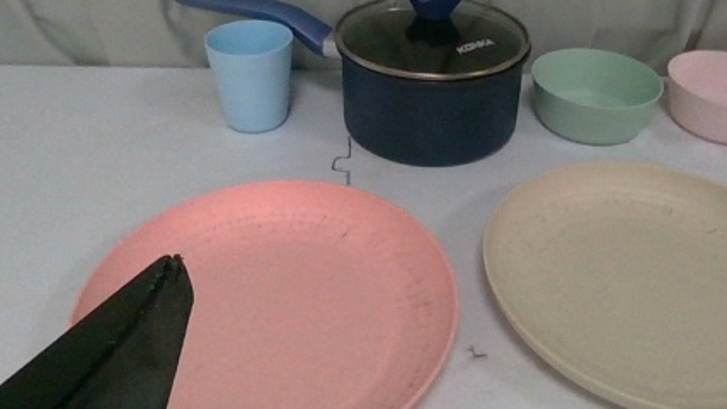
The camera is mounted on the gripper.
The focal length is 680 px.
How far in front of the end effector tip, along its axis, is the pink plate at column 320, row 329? 22 cm.
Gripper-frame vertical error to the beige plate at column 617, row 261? Move 25 cm down.
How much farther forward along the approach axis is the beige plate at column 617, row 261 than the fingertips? Still 28 cm.
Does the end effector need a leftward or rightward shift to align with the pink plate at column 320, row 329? My answer: left.
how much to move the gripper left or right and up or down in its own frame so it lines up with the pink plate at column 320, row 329 Move the gripper 5 cm left and 25 cm down.
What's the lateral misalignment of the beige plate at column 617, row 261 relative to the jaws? 15 cm right, approximately.
